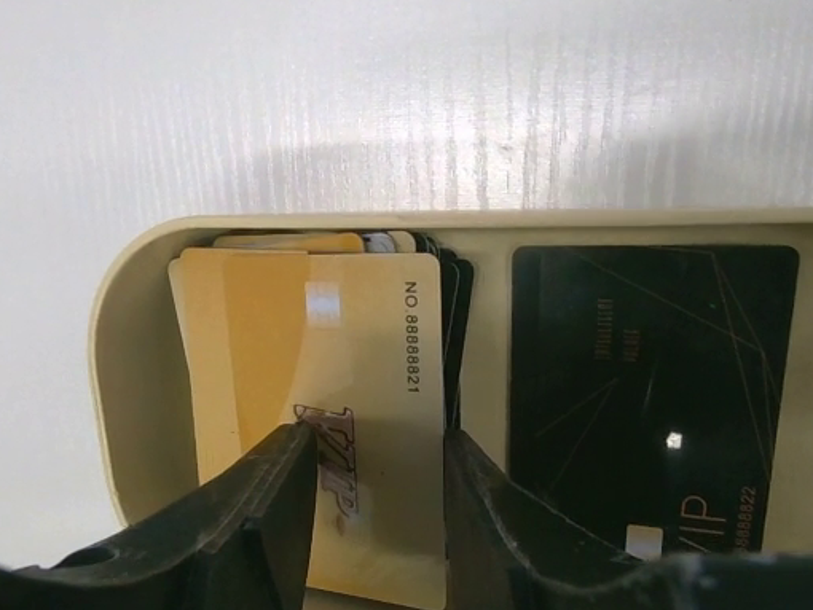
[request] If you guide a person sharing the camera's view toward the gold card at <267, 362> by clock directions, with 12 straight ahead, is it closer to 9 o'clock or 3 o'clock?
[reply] 9 o'clock
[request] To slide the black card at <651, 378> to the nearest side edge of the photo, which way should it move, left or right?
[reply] right
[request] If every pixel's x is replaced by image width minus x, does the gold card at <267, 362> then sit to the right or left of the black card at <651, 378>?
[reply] right
